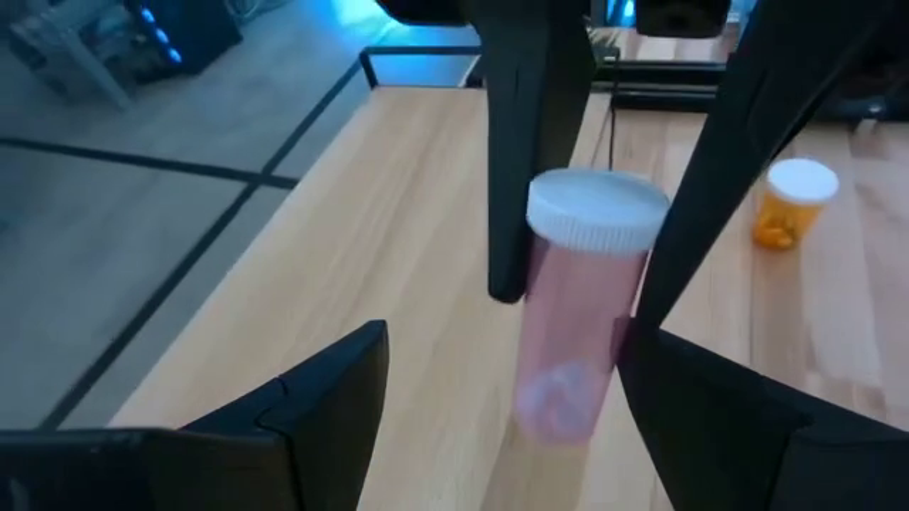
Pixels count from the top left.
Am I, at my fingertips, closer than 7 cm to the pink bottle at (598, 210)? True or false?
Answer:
true
